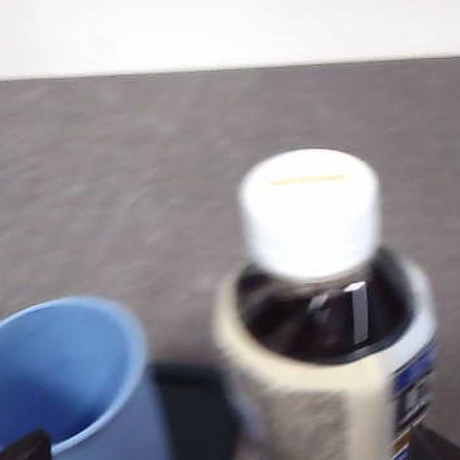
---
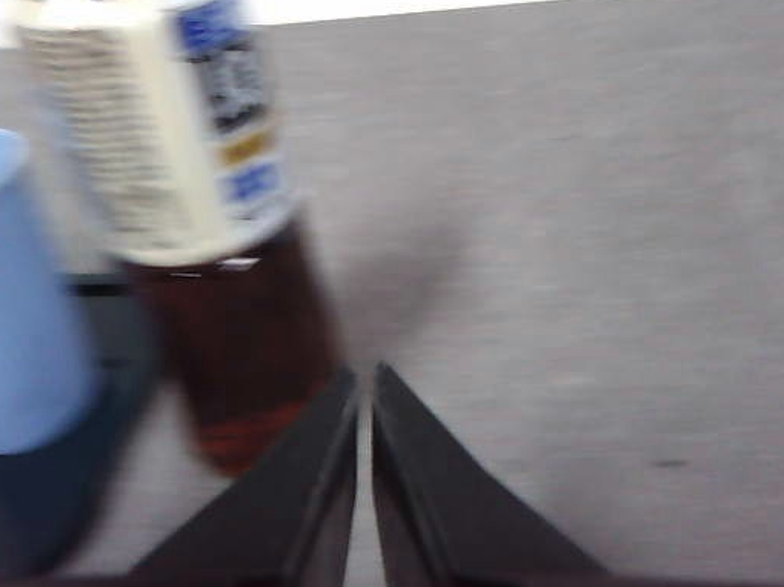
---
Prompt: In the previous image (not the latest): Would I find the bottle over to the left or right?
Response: right

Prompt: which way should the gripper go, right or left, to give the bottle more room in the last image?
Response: right

